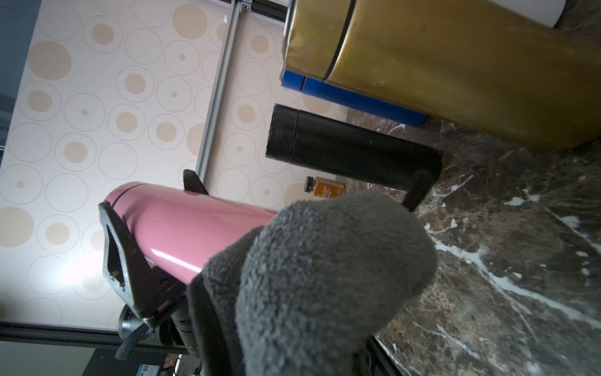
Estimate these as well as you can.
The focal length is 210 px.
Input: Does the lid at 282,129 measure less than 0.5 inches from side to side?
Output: No
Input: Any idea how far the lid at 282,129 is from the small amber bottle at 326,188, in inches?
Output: About 13.6 inches
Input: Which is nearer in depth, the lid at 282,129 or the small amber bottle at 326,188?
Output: The lid
